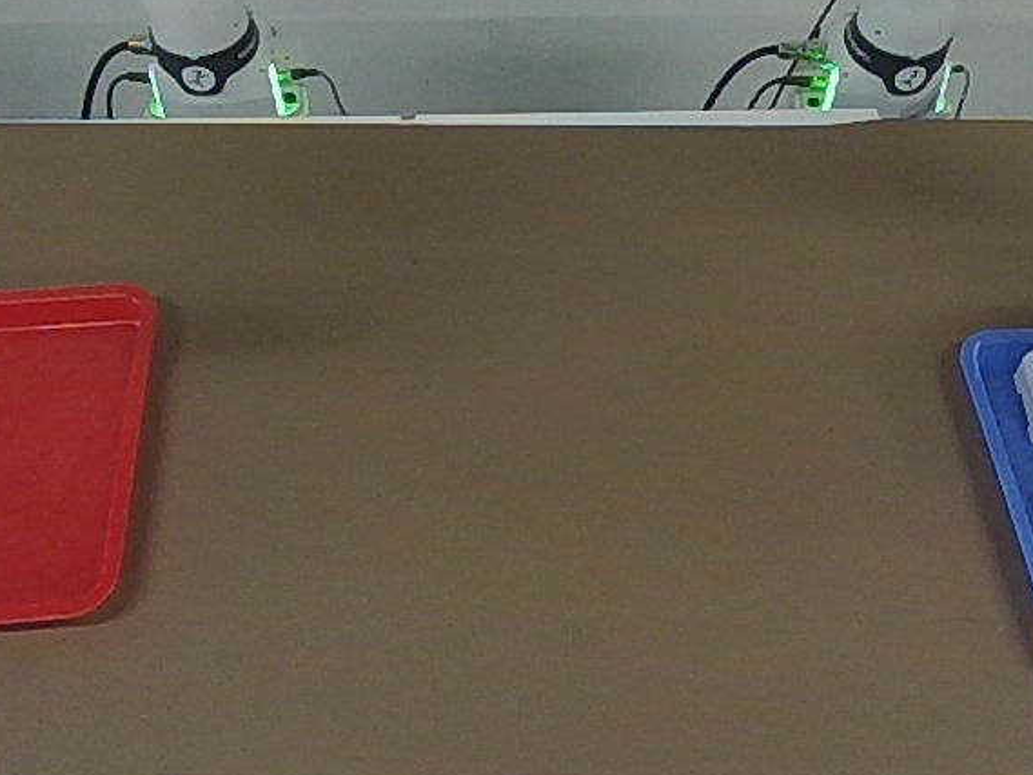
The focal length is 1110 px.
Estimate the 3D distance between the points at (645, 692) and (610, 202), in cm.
52.3
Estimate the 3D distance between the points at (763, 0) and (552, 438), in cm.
115.5
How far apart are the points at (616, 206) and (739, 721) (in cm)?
54.7
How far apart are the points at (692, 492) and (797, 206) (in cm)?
37.0
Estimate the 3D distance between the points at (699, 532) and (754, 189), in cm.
41.6
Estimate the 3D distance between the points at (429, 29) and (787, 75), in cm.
72.0
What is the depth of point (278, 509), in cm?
96.4
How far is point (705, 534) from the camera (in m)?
0.960
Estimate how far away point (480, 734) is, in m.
0.856
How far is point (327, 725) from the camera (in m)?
0.858
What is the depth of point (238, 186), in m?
1.186
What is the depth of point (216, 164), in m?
1.207
